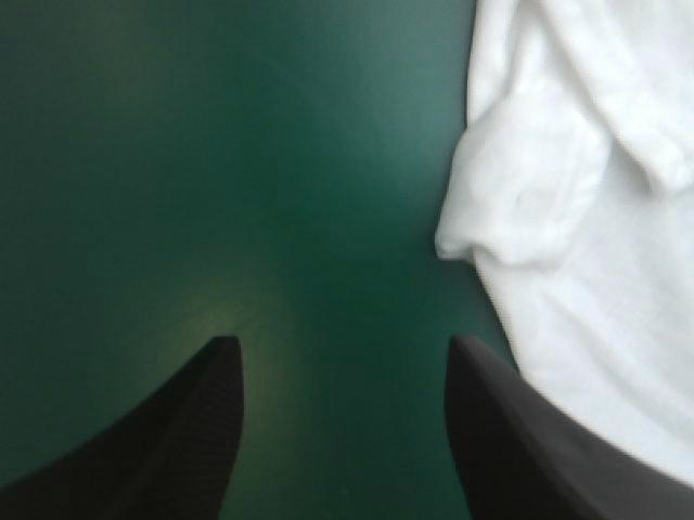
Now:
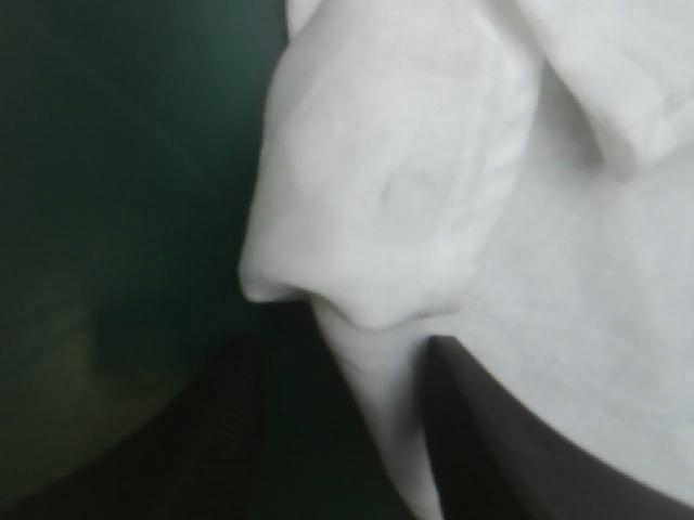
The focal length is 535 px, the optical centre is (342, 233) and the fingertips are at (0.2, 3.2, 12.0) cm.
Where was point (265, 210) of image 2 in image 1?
[454, 206]
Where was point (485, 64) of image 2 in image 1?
[576, 137]
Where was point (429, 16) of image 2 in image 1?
[545, 115]
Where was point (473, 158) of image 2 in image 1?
[568, 183]
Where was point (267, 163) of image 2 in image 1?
[454, 185]
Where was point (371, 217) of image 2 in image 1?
[509, 211]
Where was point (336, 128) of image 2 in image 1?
[493, 168]
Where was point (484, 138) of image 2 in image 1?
[575, 173]
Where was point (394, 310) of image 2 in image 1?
[520, 256]
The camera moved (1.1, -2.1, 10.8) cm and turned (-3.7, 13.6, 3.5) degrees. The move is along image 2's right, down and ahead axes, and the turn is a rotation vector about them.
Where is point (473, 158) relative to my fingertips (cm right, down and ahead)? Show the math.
Same point in image 1: (568, 183)
Lens distortion: too large to triangulate
Depth by eye ≈ 10.8 cm
Right of the camera = (x - centre x) * depth / focal length = (473 - 342) * 10.8 / 535 = 2.6 cm
Down from the camera = (y - centre y) * depth / focal length = (158 - 233) * 10.8 / 535 = -1.5 cm
Offset = (right, down, depth) - fingertips = (2.6, -1.5, 10.8) - (0.2, 3.2, 12.0) = (2.4, -4.7, -1.2) cm
Between the fingers? no
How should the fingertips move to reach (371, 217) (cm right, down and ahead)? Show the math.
Same point in image 1: (509, 211)
Lens distortion: small
Without the rotation = (509, 211) rotated by (3.7, -13.6, -3.5) degrees = (375, 172)
Shift in y = 172 - 217 = -45 px
Pixels from centre = 172 - 233 = -61 px
Depth = (focal length * move down - pixels from centre * move ahead) / shift = (535 * (-2.1) - (-61) * 10.8) / (-45) = (-1123.5 - (-658.8)) / (-45) = -464.7 / (-45) = 10.3 cm
Right of the camera = (x - centre x) * depth / focal length = (371 - 342) * 10.3 / 535 = 0.6 cm
Down from the camera = (y - centre y) * depth / focal length = (217 - 233) * 10.3 / 535 = -0.3 cm
Offset = (right, down, depth) - fingertips = (0.6, -0.3, 10.3) - (0.2, 3.2, 12.0) = (0.4, -3.5, -1.7) cm
Between the fingers? no
